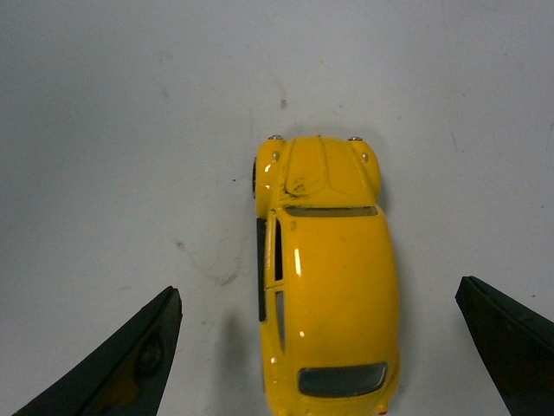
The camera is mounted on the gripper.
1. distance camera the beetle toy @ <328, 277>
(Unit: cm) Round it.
9 cm
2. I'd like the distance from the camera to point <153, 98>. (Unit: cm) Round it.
15 cm
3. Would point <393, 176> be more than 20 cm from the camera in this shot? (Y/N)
N
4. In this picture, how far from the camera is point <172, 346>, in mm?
94 mm
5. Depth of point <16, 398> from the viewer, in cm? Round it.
12 cm
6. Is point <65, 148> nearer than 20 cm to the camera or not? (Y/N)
Y
